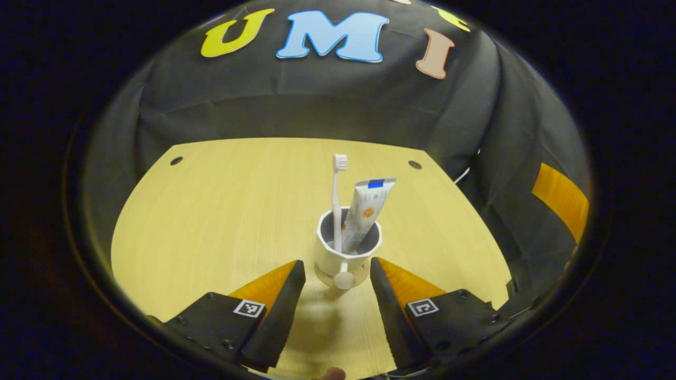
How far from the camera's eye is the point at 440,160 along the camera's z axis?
2.310ft

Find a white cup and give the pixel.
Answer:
[331, 259]

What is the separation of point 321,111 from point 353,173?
0.290 metres

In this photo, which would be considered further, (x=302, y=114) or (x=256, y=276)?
(x=302, y=114)

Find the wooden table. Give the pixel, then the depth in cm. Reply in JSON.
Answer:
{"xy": [211, 211], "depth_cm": 31.5}

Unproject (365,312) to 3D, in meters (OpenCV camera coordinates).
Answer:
(0.050, 0.230, 0.226)

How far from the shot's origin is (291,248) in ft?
0.997

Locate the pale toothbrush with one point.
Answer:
(337, 200)

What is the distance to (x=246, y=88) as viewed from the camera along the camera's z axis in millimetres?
415

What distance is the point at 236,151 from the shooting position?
0.501 m

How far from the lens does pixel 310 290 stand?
24.8cm

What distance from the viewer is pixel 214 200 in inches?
13.31

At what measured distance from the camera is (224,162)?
0.448 m

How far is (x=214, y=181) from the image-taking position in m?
0.383

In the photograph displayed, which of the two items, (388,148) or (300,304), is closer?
(300,304)

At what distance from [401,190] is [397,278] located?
42.4 centimetres

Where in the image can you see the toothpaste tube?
(364,208)

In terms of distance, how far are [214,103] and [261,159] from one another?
1.191 feet

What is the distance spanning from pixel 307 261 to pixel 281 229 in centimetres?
9.2

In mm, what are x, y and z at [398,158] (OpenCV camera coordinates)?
(250, -173, 634)

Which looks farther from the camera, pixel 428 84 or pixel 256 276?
pixel 428 84
